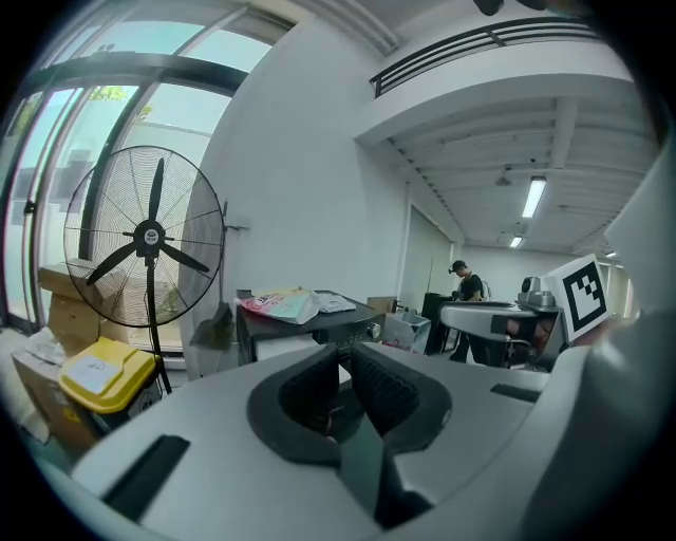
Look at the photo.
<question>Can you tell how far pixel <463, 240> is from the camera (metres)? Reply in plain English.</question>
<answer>Pixel <463, 240> appears at a camera distance of 4.687m.</answer>
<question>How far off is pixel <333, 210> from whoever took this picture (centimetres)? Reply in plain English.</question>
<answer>The estimated depth of pixel <333, 210> from the camera is 133.7cm.</answer>
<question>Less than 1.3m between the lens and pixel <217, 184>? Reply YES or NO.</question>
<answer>YES</answer>
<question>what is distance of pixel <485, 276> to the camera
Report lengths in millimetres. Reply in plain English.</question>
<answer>Seen from the camera, pixel <485, 276> lies at a depth of 4029mm.</answer>
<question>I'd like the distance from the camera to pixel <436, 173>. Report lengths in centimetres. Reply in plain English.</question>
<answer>The distance from the camera to pixel <436, 173> is 199.8cm.</answer>
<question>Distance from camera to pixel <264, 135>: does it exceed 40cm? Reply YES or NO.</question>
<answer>YES</answer>
